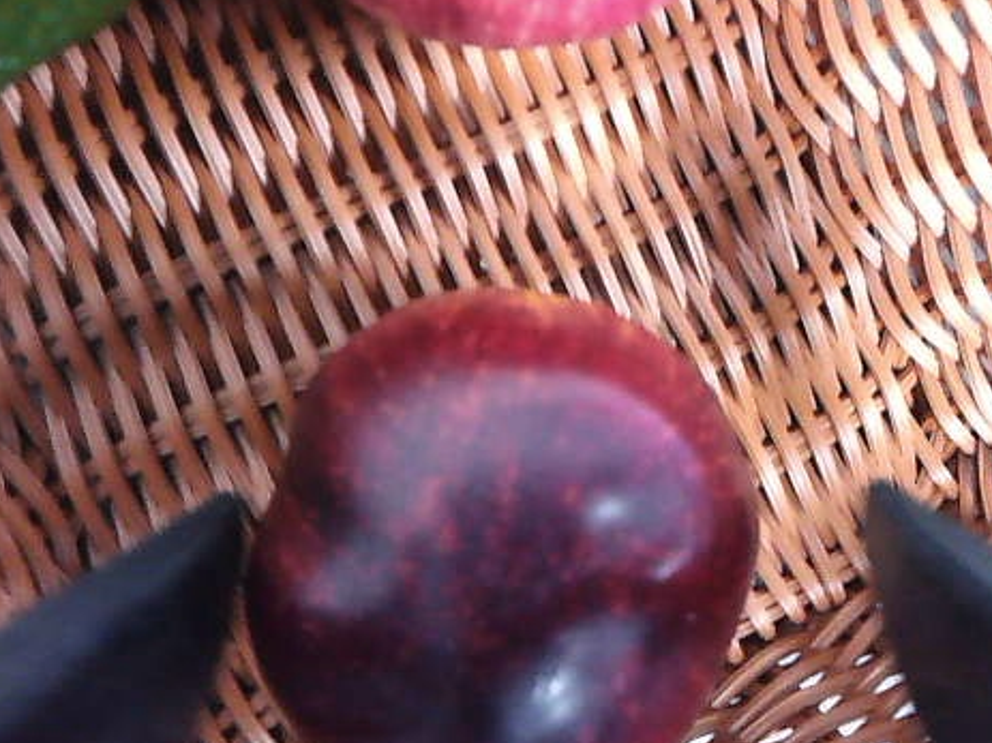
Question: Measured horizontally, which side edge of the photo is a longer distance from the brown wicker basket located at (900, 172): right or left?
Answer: left

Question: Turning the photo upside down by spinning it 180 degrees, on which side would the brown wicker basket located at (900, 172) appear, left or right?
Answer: left

